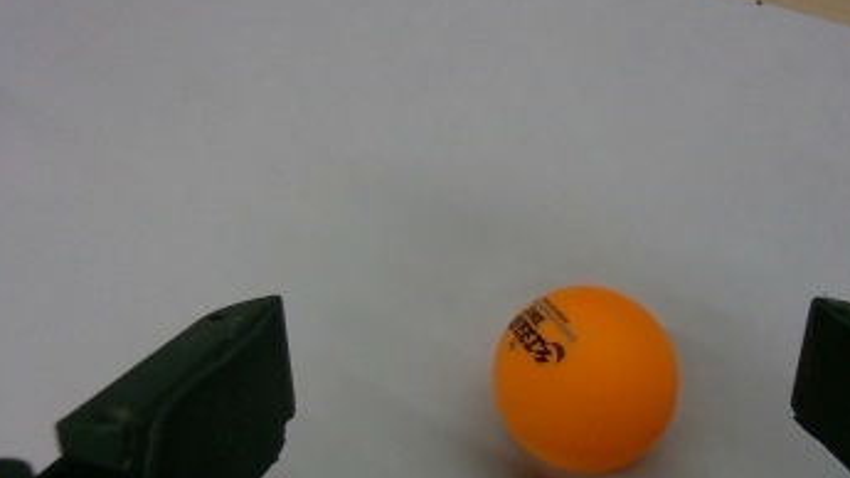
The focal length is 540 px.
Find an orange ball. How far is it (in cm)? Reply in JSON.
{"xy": [587, 370], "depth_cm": 10.1}
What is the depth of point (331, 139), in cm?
18.0
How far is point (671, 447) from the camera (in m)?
0.131
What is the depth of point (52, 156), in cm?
17.8
